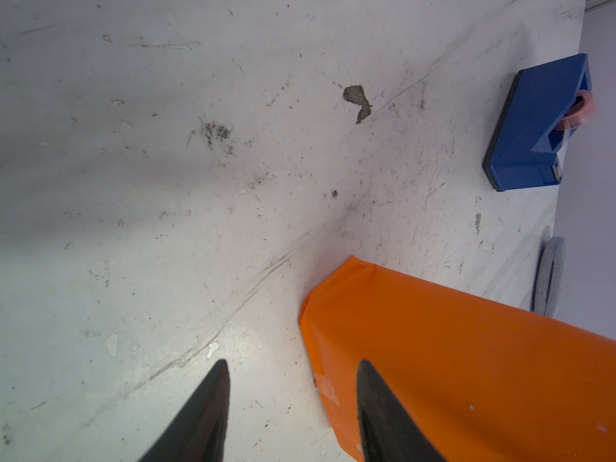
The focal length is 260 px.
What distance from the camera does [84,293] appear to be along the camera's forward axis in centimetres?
12.5

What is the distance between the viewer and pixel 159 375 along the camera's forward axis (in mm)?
150

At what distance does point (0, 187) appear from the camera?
104 millimetres

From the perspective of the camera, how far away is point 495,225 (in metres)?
0.398

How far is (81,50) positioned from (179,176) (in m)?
0.065

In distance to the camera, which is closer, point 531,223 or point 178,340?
point 178,340

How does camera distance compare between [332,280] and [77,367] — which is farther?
[332,280]

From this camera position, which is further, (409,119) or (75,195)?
(409,119)

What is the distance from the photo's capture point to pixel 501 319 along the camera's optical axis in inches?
5.96

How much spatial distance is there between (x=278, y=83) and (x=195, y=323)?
154 mm

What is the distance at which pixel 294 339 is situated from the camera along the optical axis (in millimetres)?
205

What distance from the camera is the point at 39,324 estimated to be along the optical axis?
116mm

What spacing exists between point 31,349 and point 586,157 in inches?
32.74

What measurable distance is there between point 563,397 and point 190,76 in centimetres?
22.5

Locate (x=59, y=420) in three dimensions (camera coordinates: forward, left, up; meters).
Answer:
(0.125, 0.125, -0.089)

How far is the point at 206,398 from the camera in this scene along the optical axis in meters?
0.074

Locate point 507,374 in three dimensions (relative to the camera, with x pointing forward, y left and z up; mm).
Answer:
(126, -92, -62)
